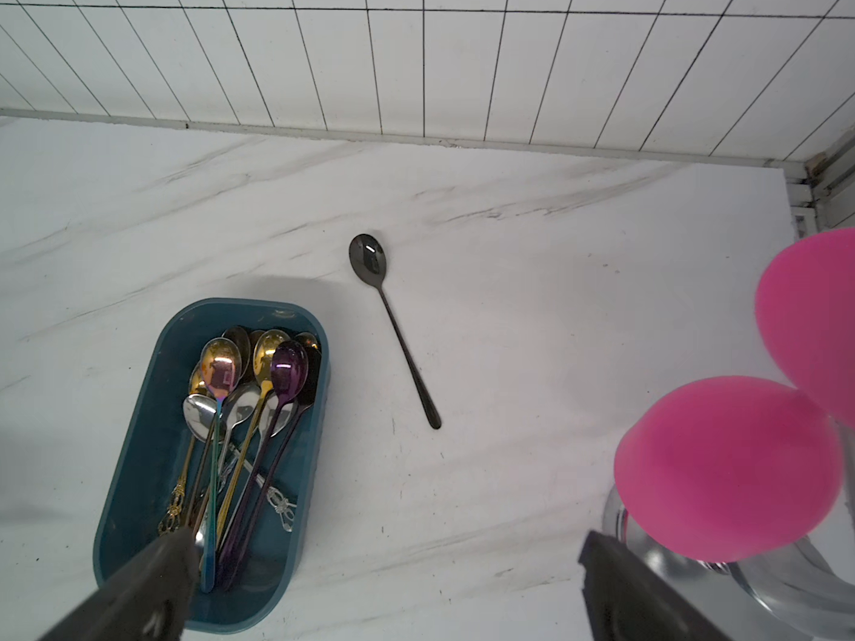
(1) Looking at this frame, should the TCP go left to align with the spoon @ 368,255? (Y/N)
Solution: Y
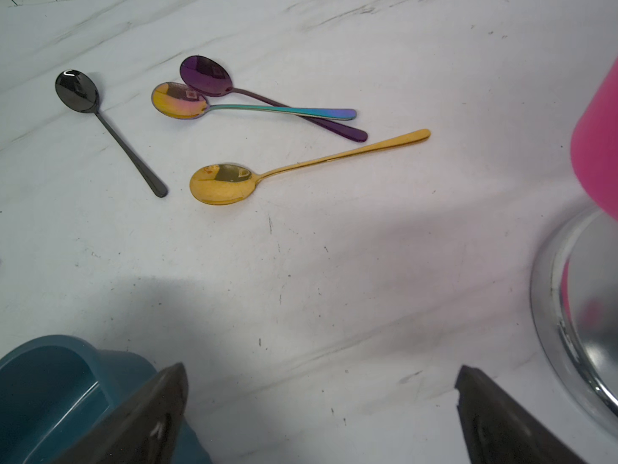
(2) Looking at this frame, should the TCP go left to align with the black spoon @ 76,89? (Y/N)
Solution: Y
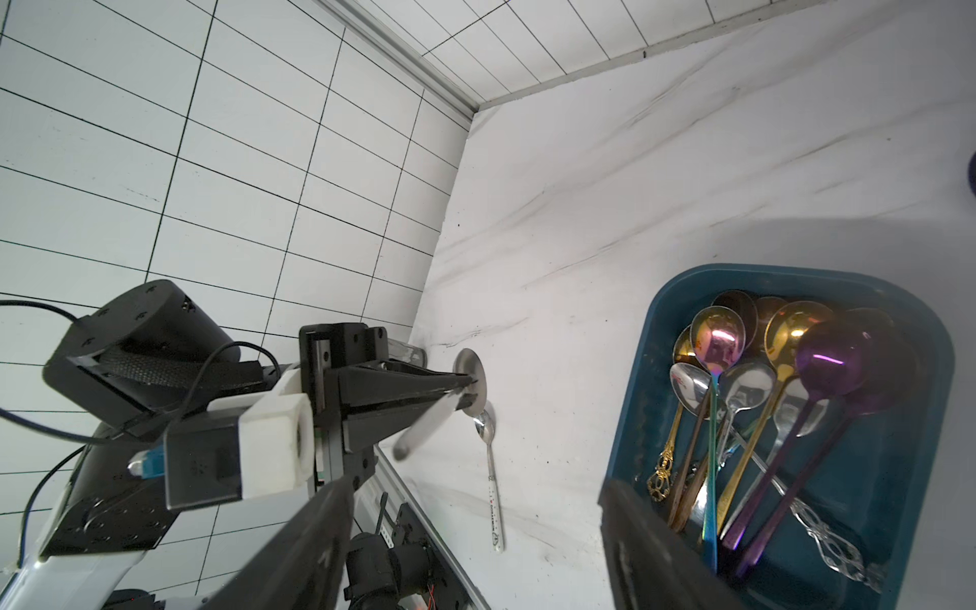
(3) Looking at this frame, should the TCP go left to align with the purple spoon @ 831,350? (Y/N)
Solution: N
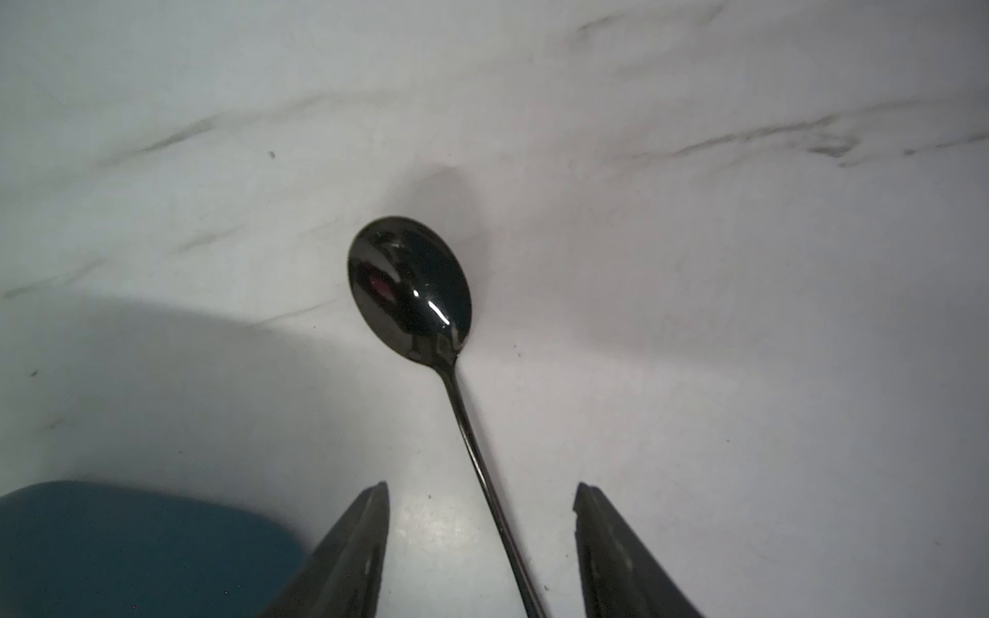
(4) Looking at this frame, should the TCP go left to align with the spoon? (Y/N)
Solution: Y
